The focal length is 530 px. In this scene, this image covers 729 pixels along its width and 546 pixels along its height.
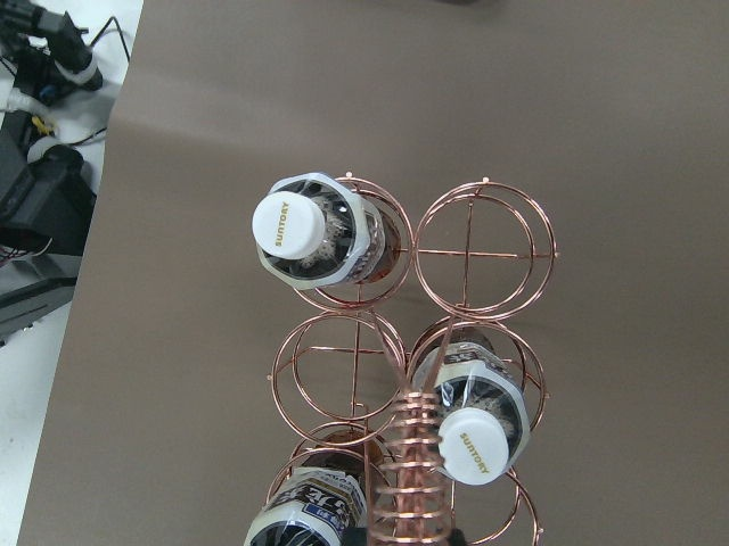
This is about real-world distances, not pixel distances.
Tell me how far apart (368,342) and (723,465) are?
0.367m

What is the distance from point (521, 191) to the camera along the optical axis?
494 mm

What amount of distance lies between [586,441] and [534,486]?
66 mm

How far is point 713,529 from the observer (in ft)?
1.688

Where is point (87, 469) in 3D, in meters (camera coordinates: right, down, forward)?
(-0.270, 0.188, 0.514)

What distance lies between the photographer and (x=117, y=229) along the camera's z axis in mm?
512

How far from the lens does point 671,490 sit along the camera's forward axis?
0.514m

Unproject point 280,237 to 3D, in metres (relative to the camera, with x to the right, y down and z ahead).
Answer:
(-0.042, -0.019, 0.262)

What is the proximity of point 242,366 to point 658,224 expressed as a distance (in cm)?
42.6

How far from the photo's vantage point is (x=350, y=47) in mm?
510

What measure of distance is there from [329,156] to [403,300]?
6.19 inches

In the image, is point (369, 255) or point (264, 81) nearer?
point (369, 255)

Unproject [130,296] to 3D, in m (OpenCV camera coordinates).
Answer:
(-0.227, 0.020, 0.513)

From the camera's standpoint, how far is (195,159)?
0.512m

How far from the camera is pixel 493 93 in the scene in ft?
1.673

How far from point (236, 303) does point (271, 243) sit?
0.265 meters

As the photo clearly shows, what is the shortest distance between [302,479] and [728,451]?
0.433 m

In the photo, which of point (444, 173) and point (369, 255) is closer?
point (369, 255)

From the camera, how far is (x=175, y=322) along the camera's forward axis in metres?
0.513

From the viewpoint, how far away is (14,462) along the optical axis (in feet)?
1.948

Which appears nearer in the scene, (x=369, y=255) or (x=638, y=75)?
(x=369, y=255)
